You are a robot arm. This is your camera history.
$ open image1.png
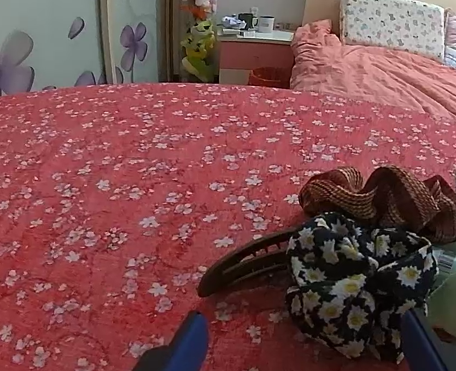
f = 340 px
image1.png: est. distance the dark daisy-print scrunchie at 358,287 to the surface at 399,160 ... 0.204 meters
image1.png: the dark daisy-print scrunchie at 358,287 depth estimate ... 0.117 meters
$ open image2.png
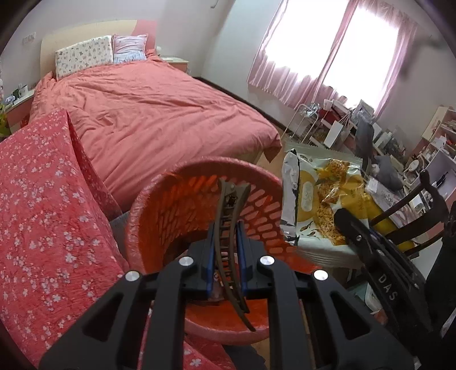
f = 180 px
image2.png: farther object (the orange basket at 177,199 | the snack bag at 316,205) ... The orange basket
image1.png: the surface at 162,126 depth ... 0.325 meters
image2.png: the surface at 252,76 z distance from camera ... 2.044 meters
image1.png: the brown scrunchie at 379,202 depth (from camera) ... 0.150 meters
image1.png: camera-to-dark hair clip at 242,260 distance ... 0.165 meters
